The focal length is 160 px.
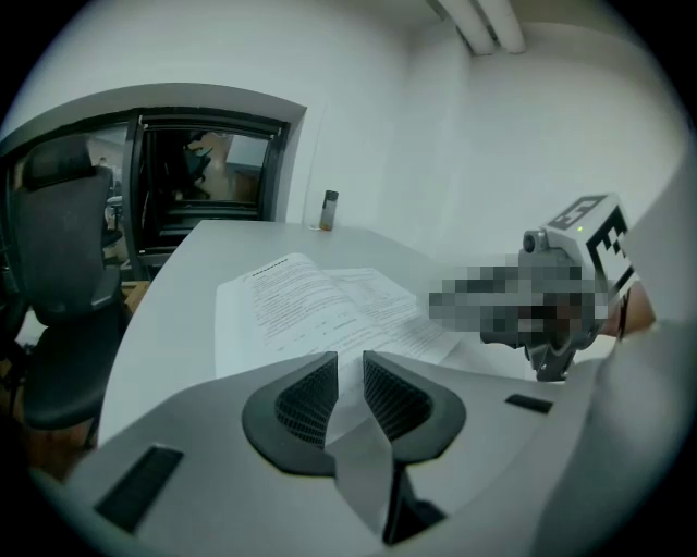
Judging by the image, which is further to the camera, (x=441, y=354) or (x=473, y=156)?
(x=473, y=156)

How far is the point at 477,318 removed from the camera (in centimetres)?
10.8

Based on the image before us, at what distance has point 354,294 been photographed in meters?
0.279

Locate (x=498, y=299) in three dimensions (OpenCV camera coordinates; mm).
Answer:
(112, 17, 97)

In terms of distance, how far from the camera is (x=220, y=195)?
123.7 cm

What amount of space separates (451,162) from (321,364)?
40.72 inches

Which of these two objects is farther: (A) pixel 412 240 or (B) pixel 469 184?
(A) pixel 412 240

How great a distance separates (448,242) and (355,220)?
1.917ft

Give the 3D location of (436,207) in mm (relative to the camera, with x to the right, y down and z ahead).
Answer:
(468, -372, 781)

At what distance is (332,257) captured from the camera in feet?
1.509

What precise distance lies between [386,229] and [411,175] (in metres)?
0.368

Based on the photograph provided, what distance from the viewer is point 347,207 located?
98.2cm

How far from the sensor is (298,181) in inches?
29.22

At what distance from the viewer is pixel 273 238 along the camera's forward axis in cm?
51.1

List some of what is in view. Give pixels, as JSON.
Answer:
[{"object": "book", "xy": [309, 296]}]

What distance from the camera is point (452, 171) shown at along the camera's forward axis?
0.679 m

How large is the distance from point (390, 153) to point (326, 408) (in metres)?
1.277

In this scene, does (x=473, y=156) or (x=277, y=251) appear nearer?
(x=277, y=251)
